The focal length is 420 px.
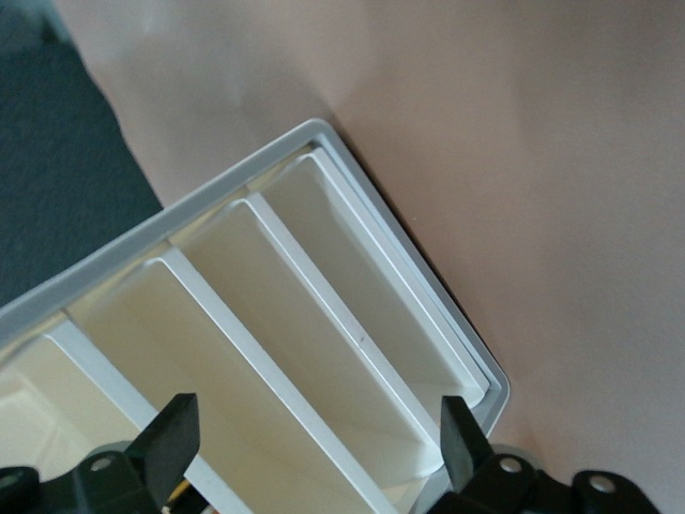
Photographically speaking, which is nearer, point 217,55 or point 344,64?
point 344,64

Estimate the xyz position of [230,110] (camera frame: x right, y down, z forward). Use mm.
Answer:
(-113, -148, 405)

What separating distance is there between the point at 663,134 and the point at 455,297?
0.620 ft

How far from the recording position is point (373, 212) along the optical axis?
32.8cm

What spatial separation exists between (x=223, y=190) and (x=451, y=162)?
149 millimetres

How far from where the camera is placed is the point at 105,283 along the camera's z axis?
0.736 ft

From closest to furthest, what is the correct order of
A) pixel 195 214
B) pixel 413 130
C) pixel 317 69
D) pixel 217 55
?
1. pixel 195 214
2. pixel 413 130
3. pixel 317 69
4. pixel 217 55

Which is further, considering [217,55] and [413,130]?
[217,55]

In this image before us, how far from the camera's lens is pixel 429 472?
323mm

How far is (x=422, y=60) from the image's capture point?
247mm

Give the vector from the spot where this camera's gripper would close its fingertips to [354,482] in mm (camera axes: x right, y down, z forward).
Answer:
(17, 90, 121)

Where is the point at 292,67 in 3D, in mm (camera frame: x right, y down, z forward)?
(-41, -149, 318)

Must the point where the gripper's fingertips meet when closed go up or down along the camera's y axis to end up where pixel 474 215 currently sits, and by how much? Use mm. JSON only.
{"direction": "up", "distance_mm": 94}

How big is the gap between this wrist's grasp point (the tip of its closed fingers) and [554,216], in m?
0.183

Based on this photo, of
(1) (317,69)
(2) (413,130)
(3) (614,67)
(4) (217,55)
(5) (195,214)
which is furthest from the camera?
(4) (217,55)

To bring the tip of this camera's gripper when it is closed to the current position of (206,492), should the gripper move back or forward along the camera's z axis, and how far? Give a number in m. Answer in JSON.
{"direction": "forward", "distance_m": 0.061}

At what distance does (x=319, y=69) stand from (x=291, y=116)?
58 mm

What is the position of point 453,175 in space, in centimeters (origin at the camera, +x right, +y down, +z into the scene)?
(7.2, -5.8, 27.9)

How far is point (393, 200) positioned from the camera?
13.00 inches

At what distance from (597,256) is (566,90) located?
0.324 feet

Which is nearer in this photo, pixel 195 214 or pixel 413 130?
pixel 195 214

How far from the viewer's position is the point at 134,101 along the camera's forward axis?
20.96 inches

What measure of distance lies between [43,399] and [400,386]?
0.231m

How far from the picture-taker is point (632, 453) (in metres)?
0.315

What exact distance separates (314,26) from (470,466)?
282mm

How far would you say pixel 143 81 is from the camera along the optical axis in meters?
0.486

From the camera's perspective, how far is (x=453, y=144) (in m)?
0.265
